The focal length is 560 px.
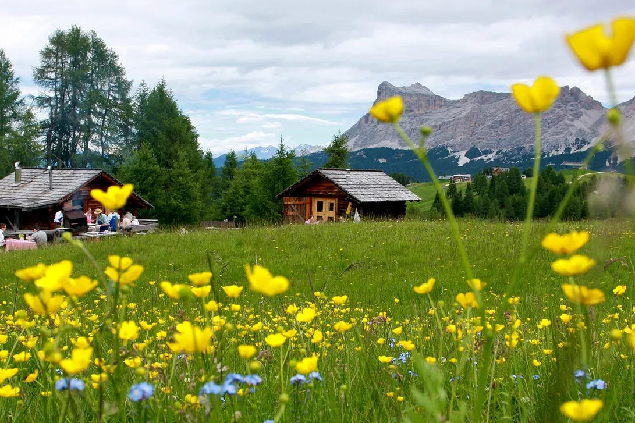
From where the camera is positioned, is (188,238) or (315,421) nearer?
(315,421)

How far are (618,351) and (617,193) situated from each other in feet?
4.61

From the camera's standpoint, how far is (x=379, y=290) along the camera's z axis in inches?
289

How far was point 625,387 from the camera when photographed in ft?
6.51

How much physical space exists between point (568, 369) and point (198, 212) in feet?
128

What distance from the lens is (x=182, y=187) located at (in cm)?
3780

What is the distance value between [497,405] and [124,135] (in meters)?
46.5

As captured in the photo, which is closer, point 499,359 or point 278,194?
point 499,359

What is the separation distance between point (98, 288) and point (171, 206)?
121 feet

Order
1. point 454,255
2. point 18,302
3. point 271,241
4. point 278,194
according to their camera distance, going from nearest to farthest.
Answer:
point 18,302
point 454,255
point 271,241
point 278,194

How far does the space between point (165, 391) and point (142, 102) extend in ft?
155

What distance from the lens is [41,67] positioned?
43.0m

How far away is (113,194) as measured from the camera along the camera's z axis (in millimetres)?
1076

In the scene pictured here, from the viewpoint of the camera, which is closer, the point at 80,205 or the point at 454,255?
the point at 454,255

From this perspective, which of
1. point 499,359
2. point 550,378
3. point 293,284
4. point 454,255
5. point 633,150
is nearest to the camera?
point 633,150

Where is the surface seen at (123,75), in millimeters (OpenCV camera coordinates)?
(-15621, -10922, 45594)

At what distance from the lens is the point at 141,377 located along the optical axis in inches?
73.6

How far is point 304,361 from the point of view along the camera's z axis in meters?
1.20

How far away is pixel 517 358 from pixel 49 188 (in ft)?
94.0

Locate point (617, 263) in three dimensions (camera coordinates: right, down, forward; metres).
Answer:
(3.02, 0.53, 5.60)

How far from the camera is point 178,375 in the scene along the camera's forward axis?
76.6 inches

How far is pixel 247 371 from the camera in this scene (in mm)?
1988

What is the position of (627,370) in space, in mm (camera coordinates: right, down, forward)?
(1223, 631, 2180)
